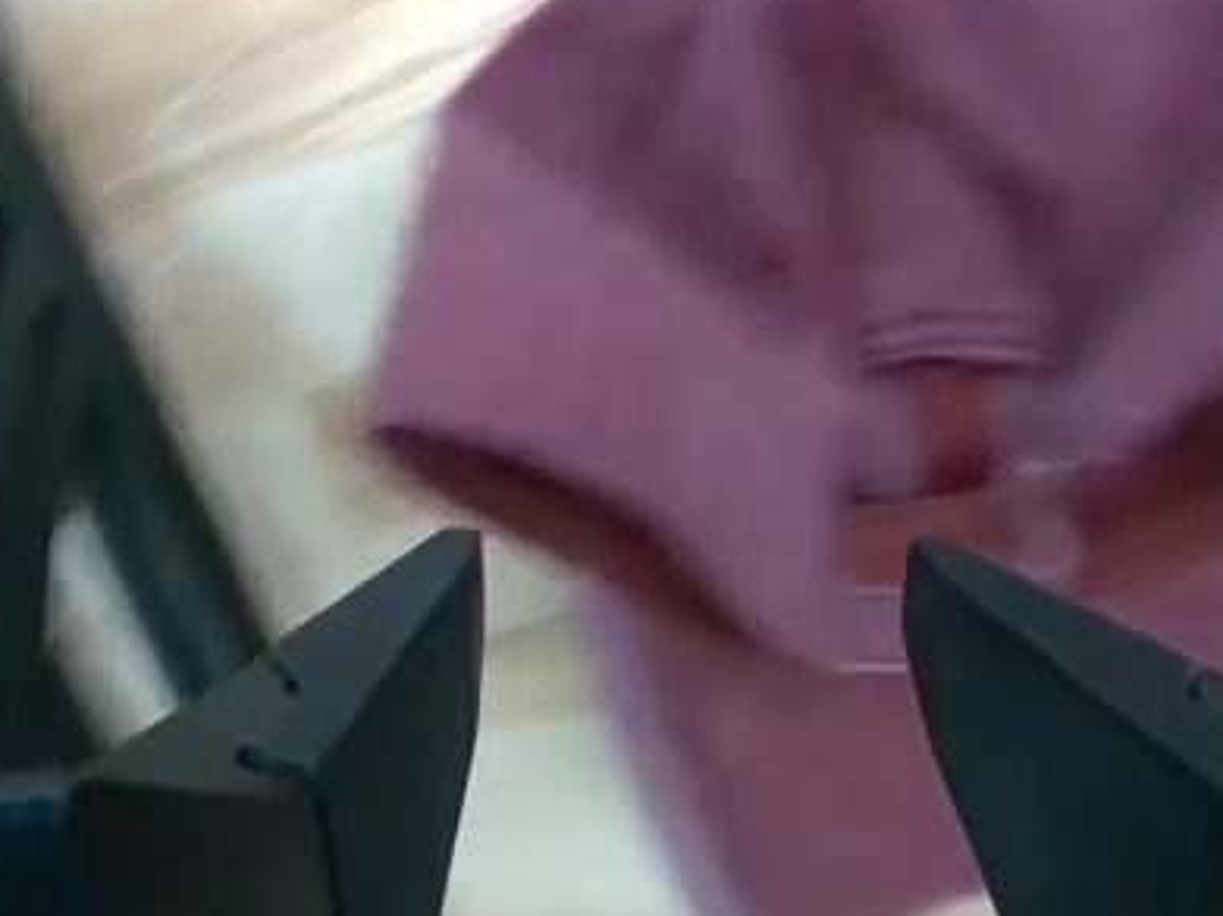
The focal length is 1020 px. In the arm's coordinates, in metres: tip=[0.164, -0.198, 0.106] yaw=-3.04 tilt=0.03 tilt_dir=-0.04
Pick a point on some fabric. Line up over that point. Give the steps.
Fabric: pixel (1014, 208)
Where the gripper would land: (691, 430)
Error right in the picture ≈ 0.058 m
Error up in the picture ≈ 0.026 m
Picture right, in the arm's axes = (cos(yaw), sin(yaw)) = (cos(-3.04), sin(-3.04)) = (-0.995, -0.101)
Picture up, in the arm's axes = (-sin(yaw), cos(yaw)) = (0.101, -0.995)
Move = error right × picture right + error up × picture up = 0.058 × (-0.995, -0.101) + 0.026 × (0.101, -0.995) = (-0.055, -0.032) m
New position = tip + move = (0.164, -0.198) + (-0.055, -0.032) = (0.109, -0.230) m
Length of the move = √((-0.055)² + (-0.032)²) = 0.064 m
Lined up to begin with (within 0.02 m)? 0.064 ≥ 0.02, so no
